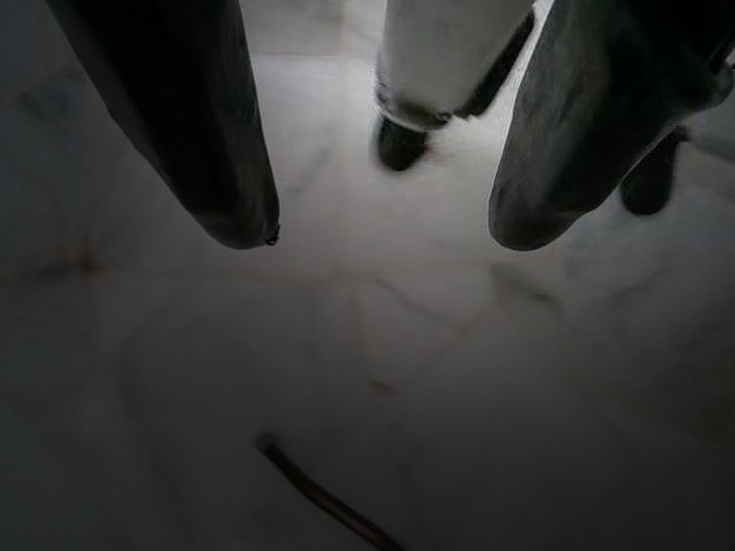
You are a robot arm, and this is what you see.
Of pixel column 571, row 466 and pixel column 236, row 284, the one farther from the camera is pixel column 571, row 466.
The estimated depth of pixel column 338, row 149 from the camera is 0.673 meters.
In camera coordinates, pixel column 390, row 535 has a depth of 0.689 meters.
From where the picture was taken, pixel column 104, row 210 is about 0.708 meters away.
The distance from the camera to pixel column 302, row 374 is 0.685 meters.
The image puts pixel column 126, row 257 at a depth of 0.706 meters.
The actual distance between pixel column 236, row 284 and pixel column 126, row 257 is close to 0.174 meters.
